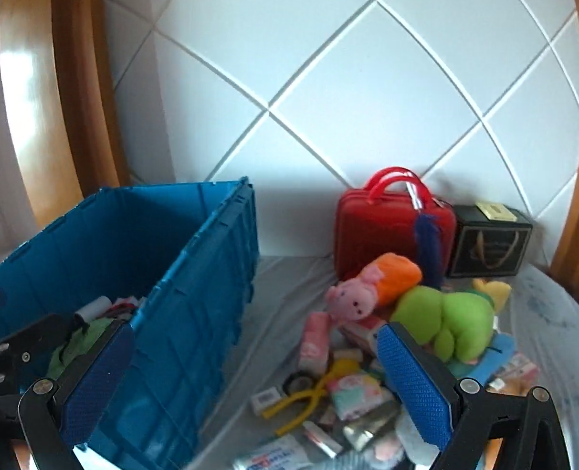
Can you see whether the red case at (392, 222) or the white packet at (272, 460) is farther from the camera?
the red case

Compare the depth of the surface at (182, 194) and the pink pig plush at (351, 298). Which is farther?
the surface at (182, 194)

Of the two, the surface at (424, 151) and the green plush at (444, 317), which is closest to the camera?
the green plush at (444, 317)

please estimate depth for the black box at (491, 241)
(in cm)
around 67.9 cm

how far is it the green plush at (444, 317) to the pink pig plush at (351, 298)
(in cm)
around 17.7 cm

